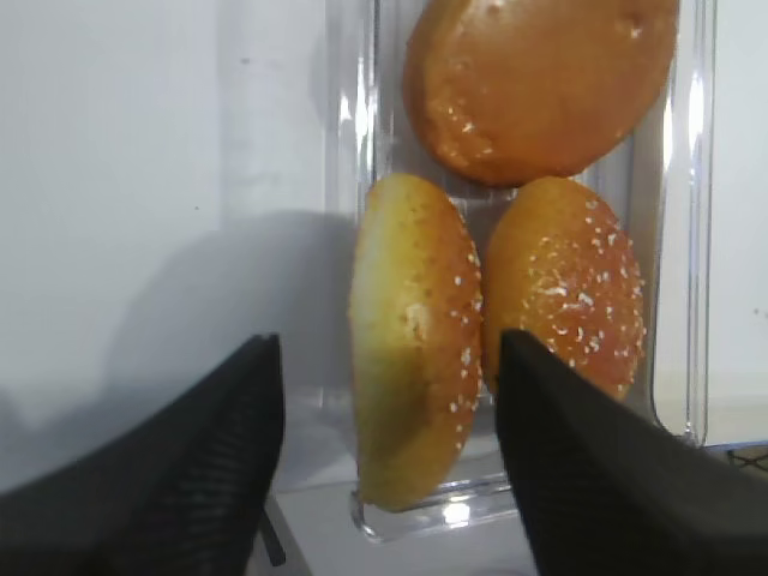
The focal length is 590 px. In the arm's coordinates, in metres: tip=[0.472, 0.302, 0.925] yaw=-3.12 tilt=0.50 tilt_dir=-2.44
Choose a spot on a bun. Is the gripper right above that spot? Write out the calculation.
Bun: at (414, 300)
Going straight down, the gripper lands at: (371, 382)
Offset right in the picture ~ 0.010 m
Offset up in the picture ~ 0.018 m
Picture right, in the arm's axes = (cos(yaw), sin(yaw)) = (cos(-3.12), sin(-3.12)) = (-1.000, -0.022)
Picture up, in the arm's axes = (-sin(yaw), cos(yaw)) = (0.022, -1.000)
Move = offset right * picture right + offset up * picture up = 0.010 * (-1.000, -0.022) + 0.018 * (0.022, -1.000) = (-0.010, -0.018) m
Goal = tip + move = (0.472, 0.302) + (-0.010, -0.018) = (0.462, 0.284) m
Length of the move = sqrt((-0.010)**2 + (-0.018)**2) = 0.021 m
Lined up (within 0.02 m)? 0.021 >= 0.02, so no
